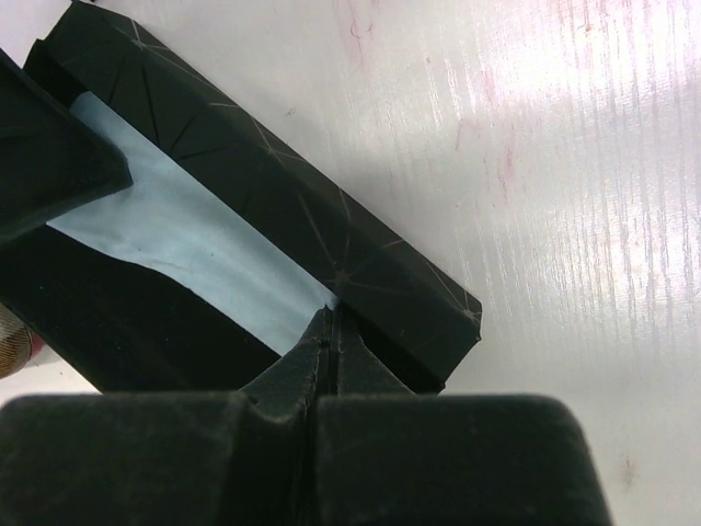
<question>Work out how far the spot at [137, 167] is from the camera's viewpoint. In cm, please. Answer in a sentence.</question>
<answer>The spot at [137, 167] appears at a camera distance of 14.9 cm.</answer>
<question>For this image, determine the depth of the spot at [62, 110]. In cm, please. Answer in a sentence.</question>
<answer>Along the camera's viewing axis, the spot at [62, 110] is 13.0 cm out.</answer>
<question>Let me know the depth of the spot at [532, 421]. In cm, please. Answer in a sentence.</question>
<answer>The picture puts the spot at [532, 421] at a depth of 3.3 cm.</answer>
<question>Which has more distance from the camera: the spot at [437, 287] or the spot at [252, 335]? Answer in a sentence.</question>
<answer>Of the spot at [252, 335] and the spot at [437, 287], the camera is farther from the spot at [252, 335].</answer>
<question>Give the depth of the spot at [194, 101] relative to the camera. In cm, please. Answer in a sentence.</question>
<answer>Looking through the camera, the spot at [194, 101] is about 12.7 cm away.</answer>
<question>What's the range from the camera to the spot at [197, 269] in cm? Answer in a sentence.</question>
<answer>From where the picture was taken, the spot at [197, 269] is about 15.4 cm away.</answer>
